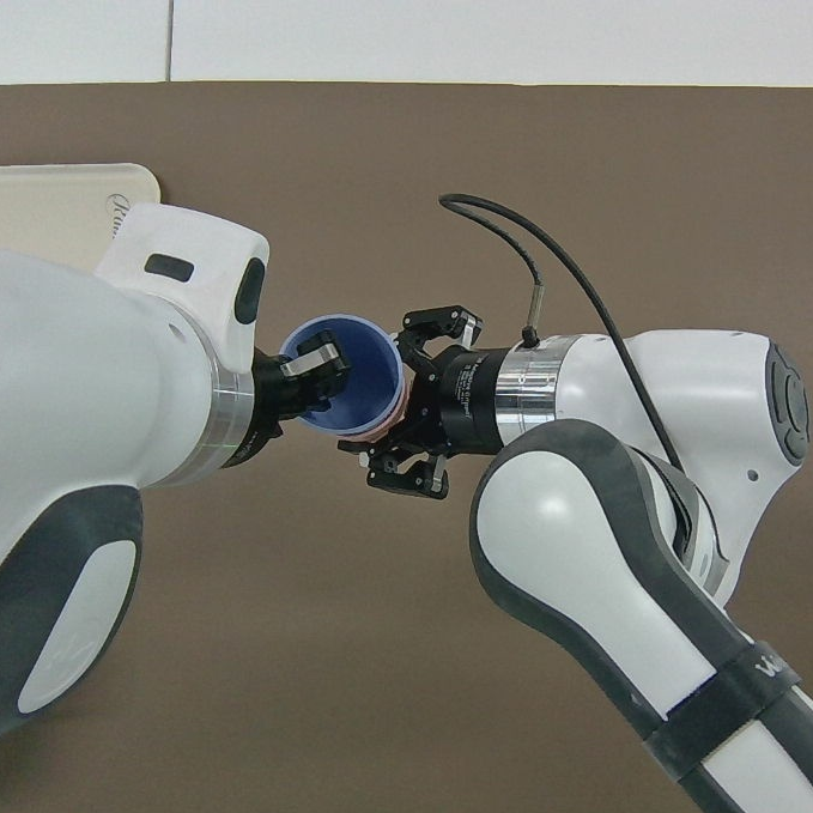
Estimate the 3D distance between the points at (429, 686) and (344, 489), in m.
0.219
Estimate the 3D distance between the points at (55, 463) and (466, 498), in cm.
59.8
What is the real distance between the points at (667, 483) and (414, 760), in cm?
53.2
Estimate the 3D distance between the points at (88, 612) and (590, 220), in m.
0.700
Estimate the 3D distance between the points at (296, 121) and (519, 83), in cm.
24.7
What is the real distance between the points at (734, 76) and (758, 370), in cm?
61.5
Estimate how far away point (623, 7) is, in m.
0.918
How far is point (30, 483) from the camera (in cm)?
25.9
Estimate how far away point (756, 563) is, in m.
0.844
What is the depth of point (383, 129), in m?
0.893
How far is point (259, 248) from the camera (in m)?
0.378
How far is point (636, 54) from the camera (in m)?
0.909
